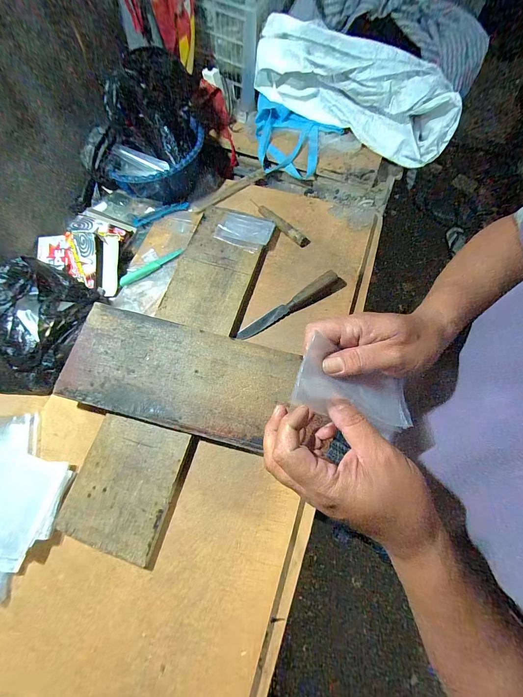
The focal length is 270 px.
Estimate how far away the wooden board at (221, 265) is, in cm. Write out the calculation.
Edges: (237, 212), (195, 328)
True size across the line of sight: about 27.1 cm
Apparent size = sqrt((237 - 195)^2 + (328 - 212)^2) = 123 px
Depth = focal length * true size / apparent size = 270 * 27.1 / 123 = 59.5 cm
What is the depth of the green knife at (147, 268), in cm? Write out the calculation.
Edges: (119, 283), (183, 251)
True size across the line of sight: about 16.0 cm
Apparent size = sqrt((183 - 119)^2 + (283 - 251)^2) = 72 px
Depth = focal length * true size / apparent size = 270 * 16.0 / 72 = 60.0 cm
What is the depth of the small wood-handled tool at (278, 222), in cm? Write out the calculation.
Edges: (253, 202), (307, 245)
True size across the line of sight: about 16.2 cm
Apparent size = sqrt((307 - 253)^2 + (245 - 202)^2) = 69 px
Depth = focal length * true size / apparent size = 270 * 16.2 / 69 = 63.4 cm
